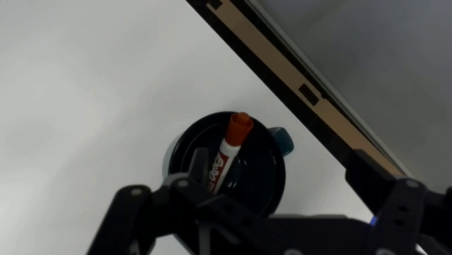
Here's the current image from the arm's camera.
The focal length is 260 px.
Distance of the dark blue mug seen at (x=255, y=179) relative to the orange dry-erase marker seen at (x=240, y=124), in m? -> Roughly 0.072 m
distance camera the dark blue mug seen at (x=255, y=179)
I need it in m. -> Roughly 0.252 m
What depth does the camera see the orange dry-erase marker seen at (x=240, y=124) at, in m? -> Roughly 0.204 m
